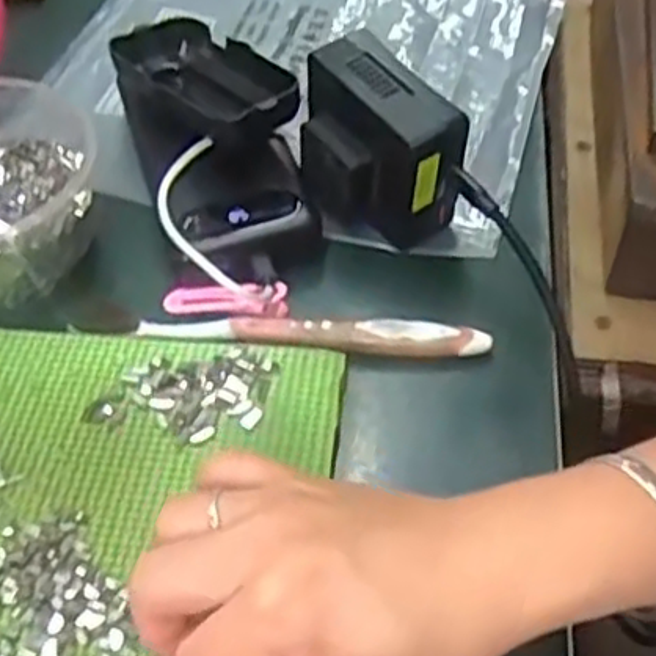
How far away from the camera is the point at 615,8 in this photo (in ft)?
1.607

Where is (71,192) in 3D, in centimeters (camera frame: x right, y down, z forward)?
(-11.6, -6.1, 42.9)

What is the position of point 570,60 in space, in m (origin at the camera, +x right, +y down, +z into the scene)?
(0.150, -0.165, 0.564)

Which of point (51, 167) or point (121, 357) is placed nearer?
point (121, 357)

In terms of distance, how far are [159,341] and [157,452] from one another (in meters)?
0.061

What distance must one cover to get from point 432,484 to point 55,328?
7.17 inches

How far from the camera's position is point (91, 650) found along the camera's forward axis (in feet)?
1.025

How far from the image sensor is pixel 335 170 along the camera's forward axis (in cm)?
42.5

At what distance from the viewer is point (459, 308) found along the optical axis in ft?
1.417

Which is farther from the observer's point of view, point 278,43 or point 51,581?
point 278,43

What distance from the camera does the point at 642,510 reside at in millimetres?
277

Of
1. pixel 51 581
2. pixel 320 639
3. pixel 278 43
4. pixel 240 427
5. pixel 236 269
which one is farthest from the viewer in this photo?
pixel 278 43

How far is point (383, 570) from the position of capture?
0.829 ft

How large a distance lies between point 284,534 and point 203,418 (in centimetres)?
12.0

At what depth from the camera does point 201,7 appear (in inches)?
23.85

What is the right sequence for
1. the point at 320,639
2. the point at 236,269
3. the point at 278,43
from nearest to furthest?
the point at 320,639
the point at 236,269
the point at 278,43

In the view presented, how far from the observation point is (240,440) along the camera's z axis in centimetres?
37.0

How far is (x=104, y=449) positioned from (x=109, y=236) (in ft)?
0.507

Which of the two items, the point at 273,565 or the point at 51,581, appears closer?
the point at 273,565

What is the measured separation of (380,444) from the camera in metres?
0.384

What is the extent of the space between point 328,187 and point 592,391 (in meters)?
0.157

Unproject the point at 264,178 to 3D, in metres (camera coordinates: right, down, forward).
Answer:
(-0.030, -0.070, 0.439)

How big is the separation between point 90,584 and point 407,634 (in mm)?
134
